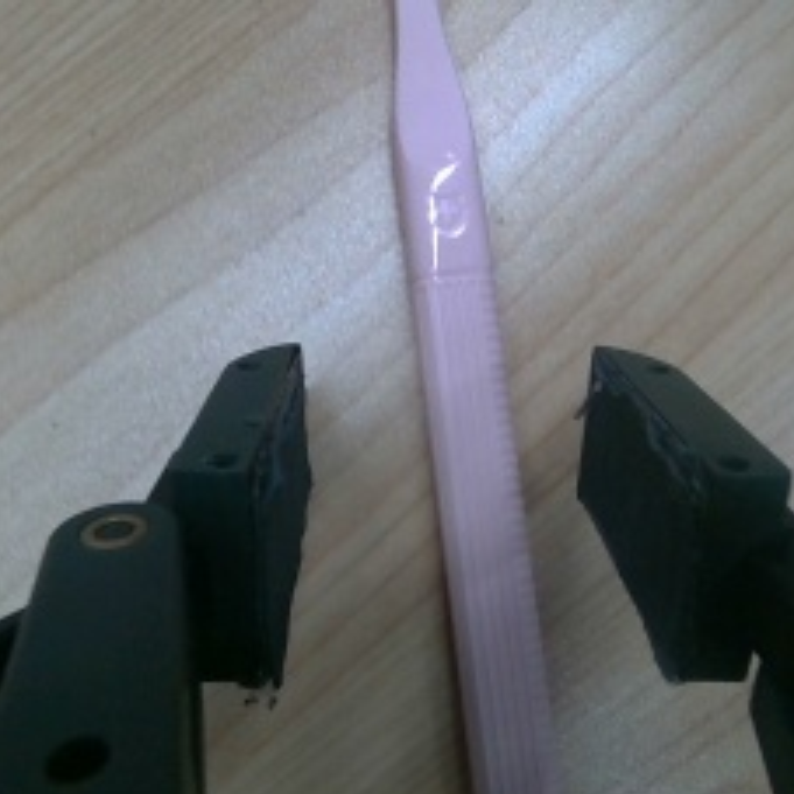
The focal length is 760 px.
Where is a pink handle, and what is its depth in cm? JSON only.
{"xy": [438, 225], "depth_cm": 11.8}
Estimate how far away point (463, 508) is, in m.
0.115
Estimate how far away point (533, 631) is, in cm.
11.4
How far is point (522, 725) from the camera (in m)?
0.112
